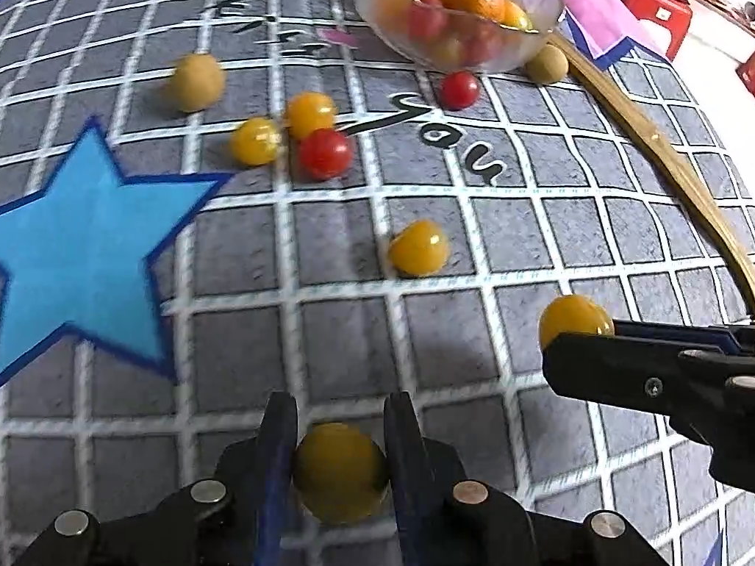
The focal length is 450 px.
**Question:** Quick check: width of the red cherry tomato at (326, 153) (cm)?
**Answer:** 2.2

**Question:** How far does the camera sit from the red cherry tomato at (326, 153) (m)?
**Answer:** 0.176

